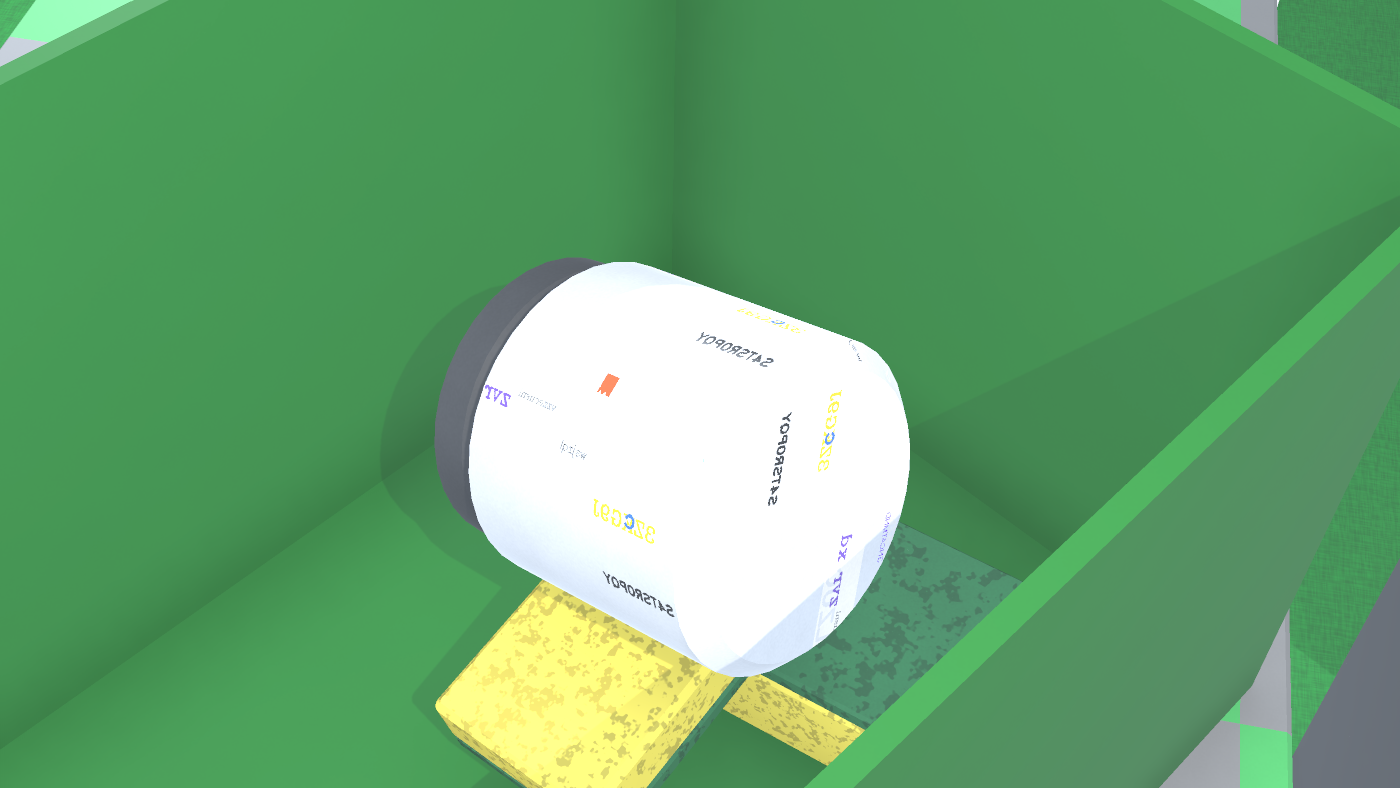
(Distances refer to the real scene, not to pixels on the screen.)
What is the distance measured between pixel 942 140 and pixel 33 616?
0.975 ft

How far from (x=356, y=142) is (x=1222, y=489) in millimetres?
260

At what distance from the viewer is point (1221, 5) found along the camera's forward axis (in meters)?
0.799

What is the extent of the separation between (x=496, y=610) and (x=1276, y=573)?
240 mm

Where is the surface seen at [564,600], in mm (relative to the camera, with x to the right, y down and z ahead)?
(-39, 59, 512)

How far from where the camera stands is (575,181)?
23.44 inches

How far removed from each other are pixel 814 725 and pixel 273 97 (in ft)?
0.772

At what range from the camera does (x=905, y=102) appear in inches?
20.73

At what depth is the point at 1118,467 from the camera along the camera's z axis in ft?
1.796

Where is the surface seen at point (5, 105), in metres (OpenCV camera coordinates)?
(-0.159, -0.066, 0.412)

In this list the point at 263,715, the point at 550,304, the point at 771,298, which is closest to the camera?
the point at 550,304

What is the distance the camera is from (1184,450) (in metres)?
0.345

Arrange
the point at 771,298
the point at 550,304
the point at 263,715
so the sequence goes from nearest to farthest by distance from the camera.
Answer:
1. the point at 550,304
2. the point at 263,715
3. the point at 771,298

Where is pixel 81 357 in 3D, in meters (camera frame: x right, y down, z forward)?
(-0.163, -0.010, 0.474)

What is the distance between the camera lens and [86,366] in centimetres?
47.7

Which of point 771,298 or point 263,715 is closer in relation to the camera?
point 263,715

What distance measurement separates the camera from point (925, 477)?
616mm

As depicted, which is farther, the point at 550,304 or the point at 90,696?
the point at 90,696

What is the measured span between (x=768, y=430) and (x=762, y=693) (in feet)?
0.459

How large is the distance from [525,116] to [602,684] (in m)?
0.179

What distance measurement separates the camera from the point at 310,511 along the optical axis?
0.589 metres

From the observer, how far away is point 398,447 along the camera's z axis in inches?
23.86
